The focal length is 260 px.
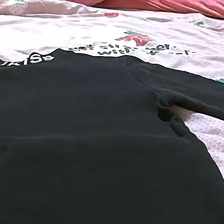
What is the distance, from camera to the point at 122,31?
629 mm

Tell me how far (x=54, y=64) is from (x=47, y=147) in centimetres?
22.3

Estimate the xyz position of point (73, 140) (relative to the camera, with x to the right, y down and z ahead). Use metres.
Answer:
(-0.036, 0.026, 0.240)

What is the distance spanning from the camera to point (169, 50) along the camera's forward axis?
1.699ft

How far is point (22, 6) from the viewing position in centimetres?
74.9

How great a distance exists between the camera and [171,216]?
16.8cm

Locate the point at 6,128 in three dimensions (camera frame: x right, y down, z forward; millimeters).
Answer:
(-112, 14, 264)

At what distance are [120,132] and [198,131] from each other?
86 millimetres

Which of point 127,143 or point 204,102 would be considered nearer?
point 127,143

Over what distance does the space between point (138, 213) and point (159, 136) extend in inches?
3.78

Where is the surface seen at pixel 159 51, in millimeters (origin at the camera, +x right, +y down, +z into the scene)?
(94, -124, 509)

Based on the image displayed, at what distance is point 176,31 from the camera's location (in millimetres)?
685

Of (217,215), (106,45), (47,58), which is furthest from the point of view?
(106,45)

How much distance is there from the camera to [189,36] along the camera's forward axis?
65.1cm

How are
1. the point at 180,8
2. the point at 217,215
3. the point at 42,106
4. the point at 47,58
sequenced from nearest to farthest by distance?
the point at 217,215
the point at 42,106
the point at 47,58
the point at 180,8

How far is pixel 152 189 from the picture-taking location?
0.189m

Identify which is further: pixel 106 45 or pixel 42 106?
pixel 106 45

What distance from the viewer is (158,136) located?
249 millimetres

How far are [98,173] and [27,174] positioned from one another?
0.189 ft

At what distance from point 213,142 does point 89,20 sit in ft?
1.955

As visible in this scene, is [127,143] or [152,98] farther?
[152,98]

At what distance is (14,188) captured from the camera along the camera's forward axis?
18.5cm

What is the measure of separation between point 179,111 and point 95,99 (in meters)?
0.101
